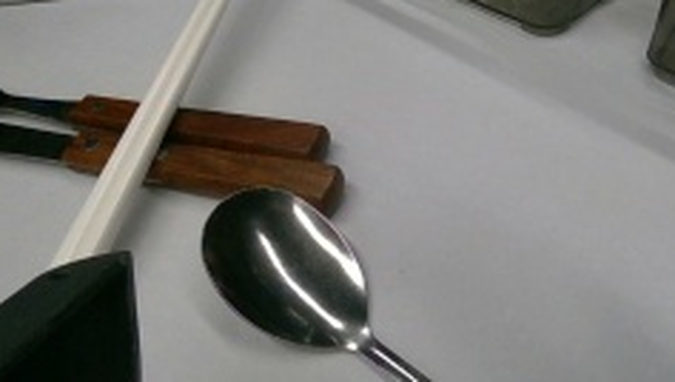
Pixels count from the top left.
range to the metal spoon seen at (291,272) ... 15.9 cm
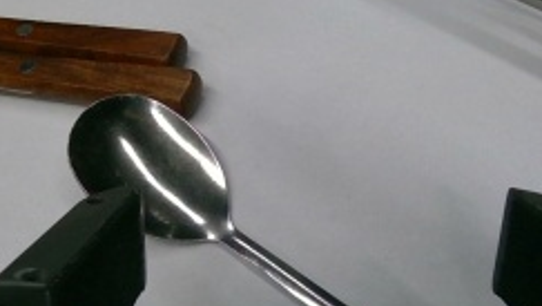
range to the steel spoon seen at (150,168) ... 13.5 cm
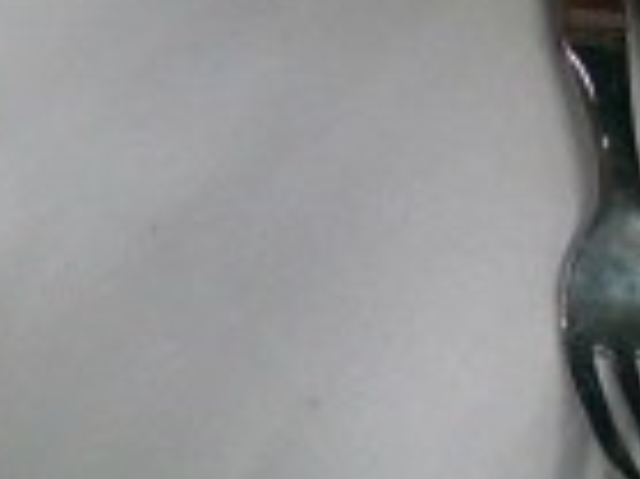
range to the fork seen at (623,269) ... 16.1 cm
